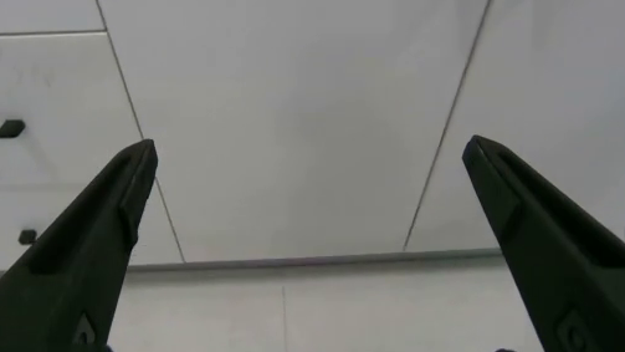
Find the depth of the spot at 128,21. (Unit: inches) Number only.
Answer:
15.5
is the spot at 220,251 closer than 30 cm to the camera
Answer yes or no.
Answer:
no
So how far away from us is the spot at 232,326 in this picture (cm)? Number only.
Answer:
72.9
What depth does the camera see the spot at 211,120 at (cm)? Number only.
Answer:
48.6
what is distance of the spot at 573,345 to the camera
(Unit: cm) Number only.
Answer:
8.5
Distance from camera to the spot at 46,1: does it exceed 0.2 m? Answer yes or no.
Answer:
yes
